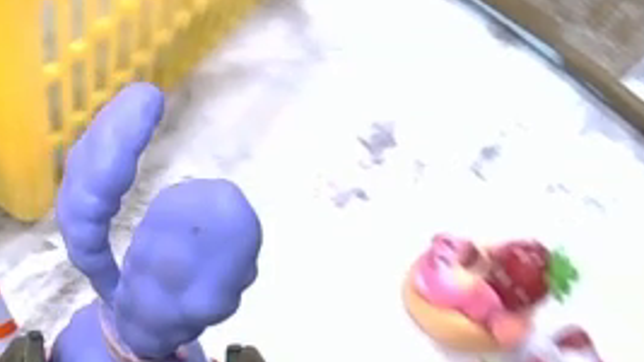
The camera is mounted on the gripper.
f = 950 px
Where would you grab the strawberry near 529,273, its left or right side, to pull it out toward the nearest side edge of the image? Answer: right
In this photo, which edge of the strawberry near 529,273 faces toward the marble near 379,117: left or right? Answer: left
